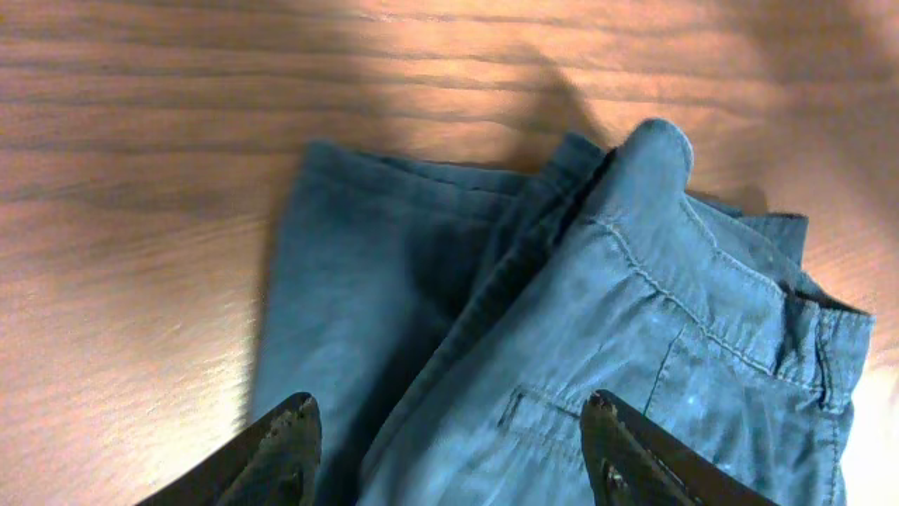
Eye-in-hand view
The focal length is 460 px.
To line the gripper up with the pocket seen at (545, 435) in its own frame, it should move 4.0 centimetres to the right and 8.0 centimetres down.
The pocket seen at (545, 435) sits 11.1 centimetres from the gripper's fingertips.
